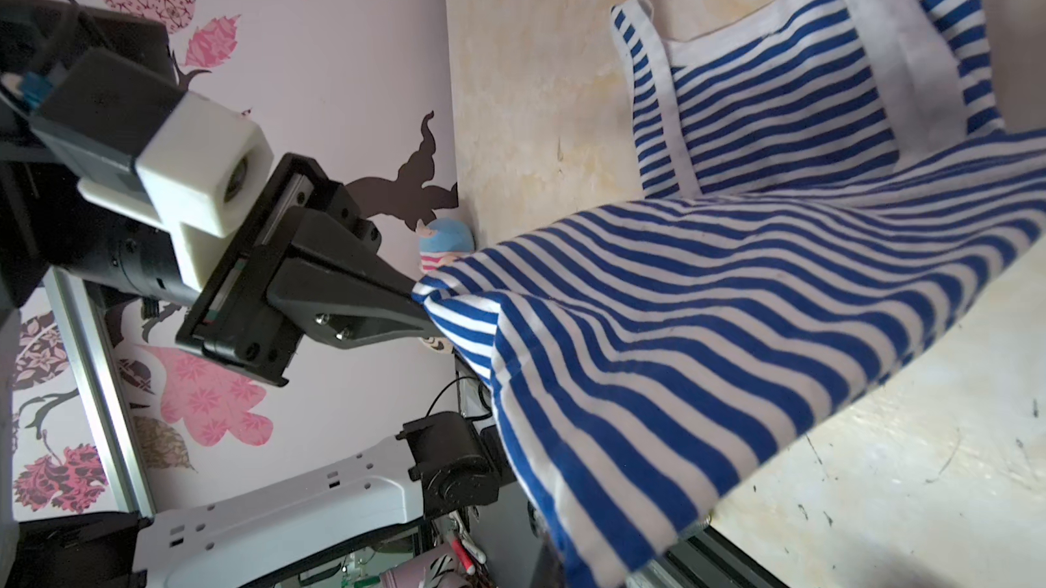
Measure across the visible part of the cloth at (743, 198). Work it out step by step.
Physical size ≈ 22.2 cm
Opposite edges: (492, 400), (981, 8)
Apparent size = √((981 − 492)² + (400 − 8)²) = 627 px
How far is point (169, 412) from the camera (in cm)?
58.2
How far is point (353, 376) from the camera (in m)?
0.69
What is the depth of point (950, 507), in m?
0.19
